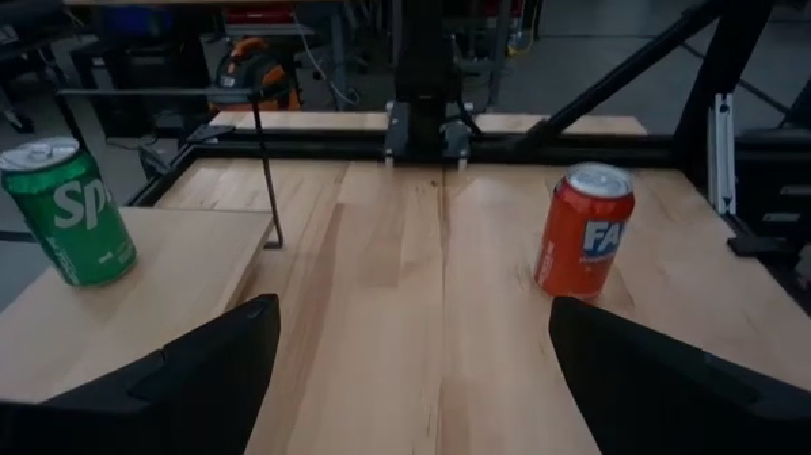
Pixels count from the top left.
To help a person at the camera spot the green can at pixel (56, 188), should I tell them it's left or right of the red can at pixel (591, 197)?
left
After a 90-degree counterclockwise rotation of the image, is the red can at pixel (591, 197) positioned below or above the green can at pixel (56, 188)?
above
